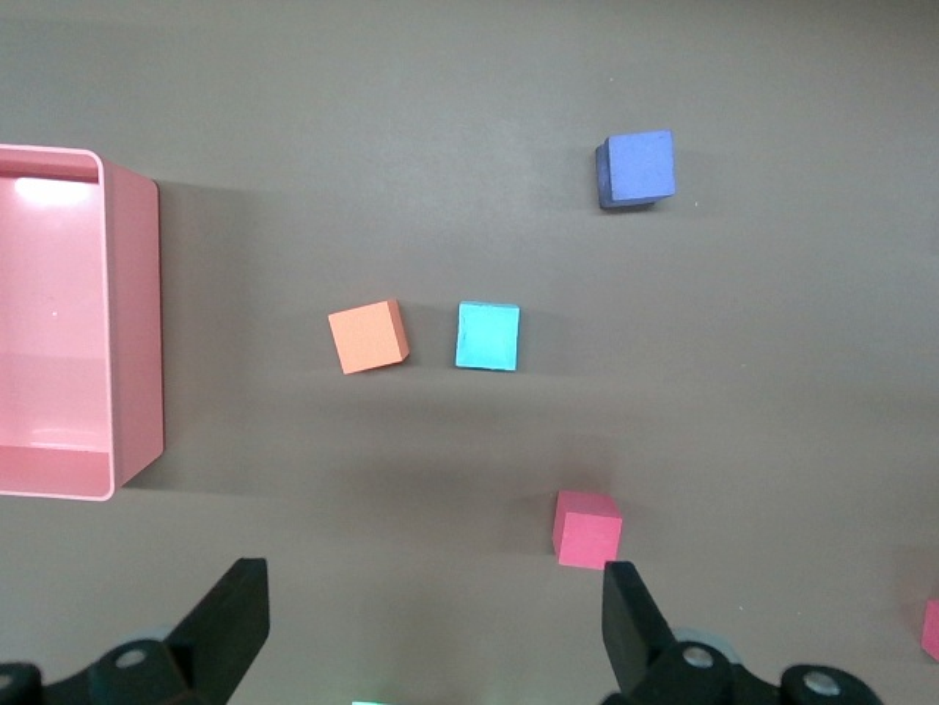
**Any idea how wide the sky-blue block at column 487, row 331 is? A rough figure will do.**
56 millimetres

